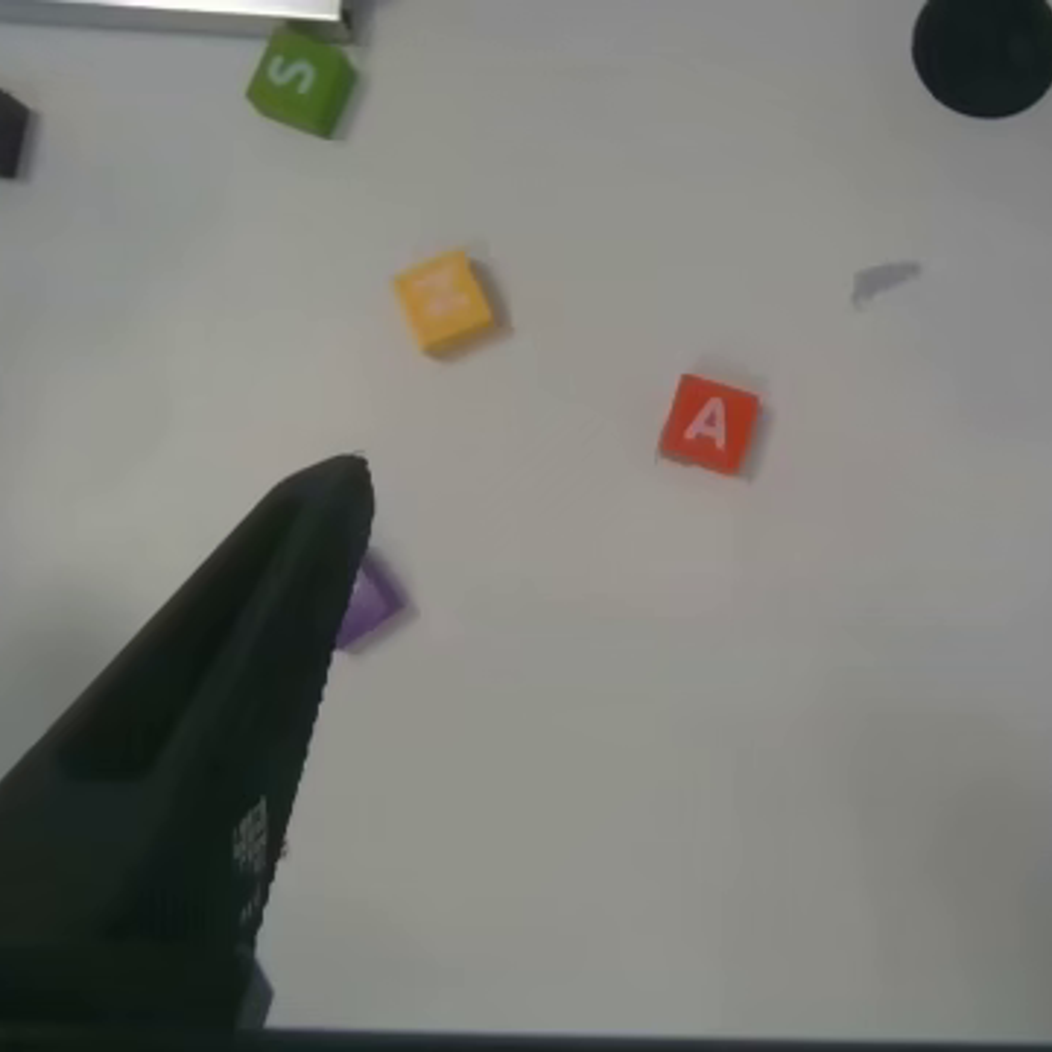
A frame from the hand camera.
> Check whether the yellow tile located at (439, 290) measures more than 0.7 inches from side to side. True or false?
True.
